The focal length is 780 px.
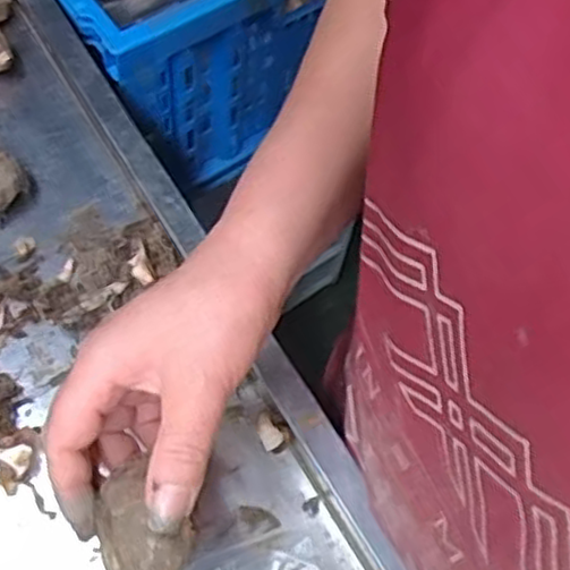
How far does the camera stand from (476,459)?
218mm

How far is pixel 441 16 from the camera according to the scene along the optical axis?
215 mm

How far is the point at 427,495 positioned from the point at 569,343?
0.349ft

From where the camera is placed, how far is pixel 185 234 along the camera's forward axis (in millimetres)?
439

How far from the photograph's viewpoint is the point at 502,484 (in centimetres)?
20.6

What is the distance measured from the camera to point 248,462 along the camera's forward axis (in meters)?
0.402

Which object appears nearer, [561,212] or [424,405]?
[561,212]

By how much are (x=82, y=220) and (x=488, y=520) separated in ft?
1.032

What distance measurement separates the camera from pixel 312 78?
1.136 ft

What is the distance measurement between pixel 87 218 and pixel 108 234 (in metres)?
0.017

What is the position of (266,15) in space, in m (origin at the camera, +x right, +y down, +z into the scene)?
(-0.014, -0.203, 0.585)

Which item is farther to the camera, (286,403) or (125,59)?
(125,59)

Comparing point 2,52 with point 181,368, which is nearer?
point 181,368

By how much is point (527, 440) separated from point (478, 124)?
0.253 ft

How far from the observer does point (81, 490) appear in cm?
29.8

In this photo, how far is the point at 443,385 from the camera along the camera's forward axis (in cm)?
22.5

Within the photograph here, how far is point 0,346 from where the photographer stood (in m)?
0.419

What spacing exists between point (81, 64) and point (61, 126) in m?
0.041

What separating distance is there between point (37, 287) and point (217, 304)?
17.9cm

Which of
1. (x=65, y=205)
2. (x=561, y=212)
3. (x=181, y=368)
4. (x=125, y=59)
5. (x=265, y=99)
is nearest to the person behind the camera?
(x=561, y=212)

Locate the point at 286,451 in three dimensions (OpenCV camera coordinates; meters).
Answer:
(0.000, 0.086, 0.403)

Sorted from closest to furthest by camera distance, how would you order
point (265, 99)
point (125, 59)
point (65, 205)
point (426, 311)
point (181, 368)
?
point (426, 311)
point (181, 368)
point (65, 205)
point (125, 59)
point (265, 99)

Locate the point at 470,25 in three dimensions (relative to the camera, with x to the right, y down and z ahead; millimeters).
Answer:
(47, -65, 199)
